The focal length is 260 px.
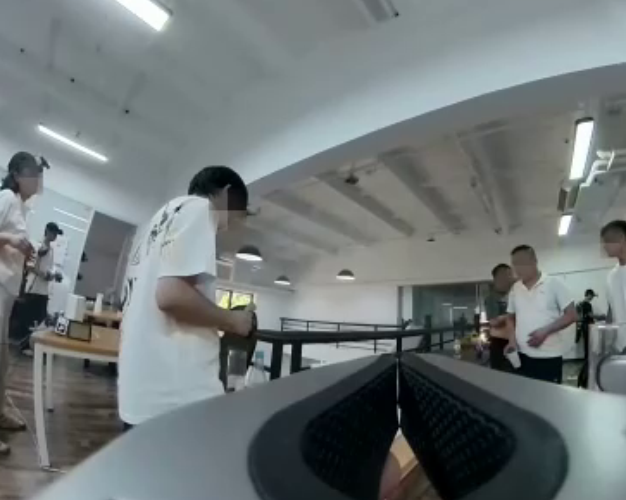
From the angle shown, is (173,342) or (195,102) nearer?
(173,342)

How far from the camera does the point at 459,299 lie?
553.1cm

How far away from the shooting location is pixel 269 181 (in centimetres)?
219.7

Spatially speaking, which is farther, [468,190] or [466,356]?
[468,190]

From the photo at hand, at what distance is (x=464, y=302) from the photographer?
544.2cm

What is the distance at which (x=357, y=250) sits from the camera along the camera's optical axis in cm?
712.2

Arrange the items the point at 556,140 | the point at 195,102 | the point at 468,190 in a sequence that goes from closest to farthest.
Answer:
1. the point at 556,140
2. the point at 195,102
3. the point at 468,190

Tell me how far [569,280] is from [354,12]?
6416mm

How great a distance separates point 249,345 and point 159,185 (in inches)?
193.12

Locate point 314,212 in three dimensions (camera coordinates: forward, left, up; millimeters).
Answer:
(6201, -24, 869)

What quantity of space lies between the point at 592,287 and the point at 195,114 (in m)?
8.223

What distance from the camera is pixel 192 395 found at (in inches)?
24.52

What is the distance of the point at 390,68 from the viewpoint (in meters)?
1.508

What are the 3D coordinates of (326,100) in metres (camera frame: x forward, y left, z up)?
(1.933, -0.058, 1.192)

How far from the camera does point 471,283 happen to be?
5.371m

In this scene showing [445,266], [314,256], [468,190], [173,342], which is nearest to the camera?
[173,342]

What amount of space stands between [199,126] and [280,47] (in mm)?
2114

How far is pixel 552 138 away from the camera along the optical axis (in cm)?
230.6

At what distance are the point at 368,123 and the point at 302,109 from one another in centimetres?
96.3

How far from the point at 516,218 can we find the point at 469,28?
16.841 ft

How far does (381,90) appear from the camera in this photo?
4.875 feet

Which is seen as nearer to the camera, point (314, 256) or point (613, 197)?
point (613, 197)

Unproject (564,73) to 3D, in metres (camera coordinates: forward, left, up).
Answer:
(0.639, -1.055, 0.804)
